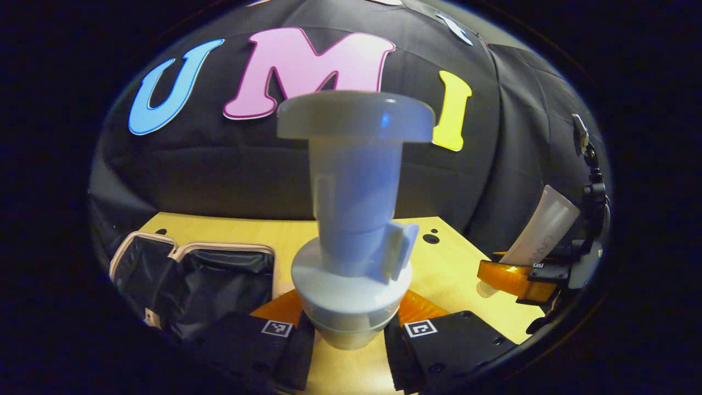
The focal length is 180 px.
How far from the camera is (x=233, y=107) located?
0.867ft

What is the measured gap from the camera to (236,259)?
0.898 ft

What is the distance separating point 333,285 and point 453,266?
1.468 ft

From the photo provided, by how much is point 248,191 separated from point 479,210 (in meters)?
0.930

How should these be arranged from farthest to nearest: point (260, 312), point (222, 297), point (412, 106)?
point (222, 297)
point (260, 312)
point (412, 106)

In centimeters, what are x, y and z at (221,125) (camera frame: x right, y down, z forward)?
(-28.5, -19.0, 28.0)

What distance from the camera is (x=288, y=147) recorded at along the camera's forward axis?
0.358 m

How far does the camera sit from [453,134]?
1.464 ft

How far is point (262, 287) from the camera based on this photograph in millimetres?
271

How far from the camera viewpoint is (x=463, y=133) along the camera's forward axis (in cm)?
45.6

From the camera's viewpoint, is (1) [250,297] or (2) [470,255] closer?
(1) [250,297]

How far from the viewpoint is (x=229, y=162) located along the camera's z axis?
1.108ft

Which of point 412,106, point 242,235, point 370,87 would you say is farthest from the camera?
point 242,235

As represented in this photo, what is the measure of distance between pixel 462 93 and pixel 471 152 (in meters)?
0.247

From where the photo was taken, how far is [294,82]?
0.275m

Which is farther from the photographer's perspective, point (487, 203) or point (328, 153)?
point (487, 203)

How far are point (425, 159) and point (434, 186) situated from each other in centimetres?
11.7

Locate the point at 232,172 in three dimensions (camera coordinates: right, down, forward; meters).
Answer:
(-0.288, -0.079, 0.357)

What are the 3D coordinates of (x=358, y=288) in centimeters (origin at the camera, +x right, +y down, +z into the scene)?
(0.4, 4.1, 6.4)

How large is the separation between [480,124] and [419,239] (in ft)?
1.777

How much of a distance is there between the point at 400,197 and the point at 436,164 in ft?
0.538

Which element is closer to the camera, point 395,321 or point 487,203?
point 395,321

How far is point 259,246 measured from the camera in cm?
28.8
